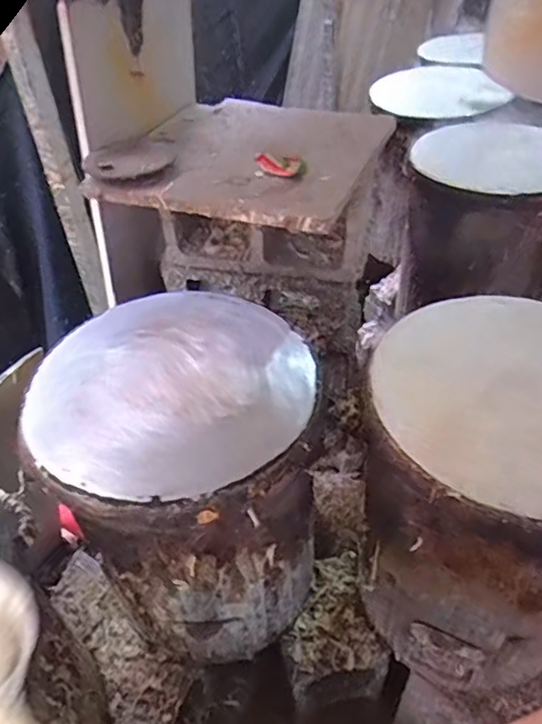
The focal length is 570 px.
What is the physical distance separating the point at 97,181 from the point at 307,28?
1.644 m

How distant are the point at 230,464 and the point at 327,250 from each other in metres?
0.561

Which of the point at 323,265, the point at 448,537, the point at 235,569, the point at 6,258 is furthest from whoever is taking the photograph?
the point at 6,258

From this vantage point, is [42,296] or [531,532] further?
[42,296]

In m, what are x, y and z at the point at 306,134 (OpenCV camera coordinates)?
(0.064, -0.404, 1.015)

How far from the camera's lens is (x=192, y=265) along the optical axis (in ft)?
3.696

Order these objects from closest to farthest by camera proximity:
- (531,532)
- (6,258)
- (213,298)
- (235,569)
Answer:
(531,532), (235,569), (213,298), (6,258)

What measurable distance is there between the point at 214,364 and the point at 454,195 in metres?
0.746

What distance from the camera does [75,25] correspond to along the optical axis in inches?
34.11

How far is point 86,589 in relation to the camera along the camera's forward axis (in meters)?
1.165

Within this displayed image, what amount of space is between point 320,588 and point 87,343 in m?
0.609

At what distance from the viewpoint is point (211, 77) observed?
87.90 inches

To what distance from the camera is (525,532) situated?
1.970 ft

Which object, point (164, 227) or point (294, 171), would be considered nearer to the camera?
point (294, 171)

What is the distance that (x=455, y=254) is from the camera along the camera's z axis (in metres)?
1.345

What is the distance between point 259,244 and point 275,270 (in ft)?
0.202

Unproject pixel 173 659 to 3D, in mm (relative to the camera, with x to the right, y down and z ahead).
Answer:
(-167, 507, 971)

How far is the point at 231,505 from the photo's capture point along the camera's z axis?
631 millimetres

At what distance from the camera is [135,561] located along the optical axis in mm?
735

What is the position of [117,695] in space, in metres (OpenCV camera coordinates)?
(-0.250, 0.545, 0.931)

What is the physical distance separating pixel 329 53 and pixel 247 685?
211.5cm

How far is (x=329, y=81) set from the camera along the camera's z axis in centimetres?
222.8

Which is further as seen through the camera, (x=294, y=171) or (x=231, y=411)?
(x=294, y=171)
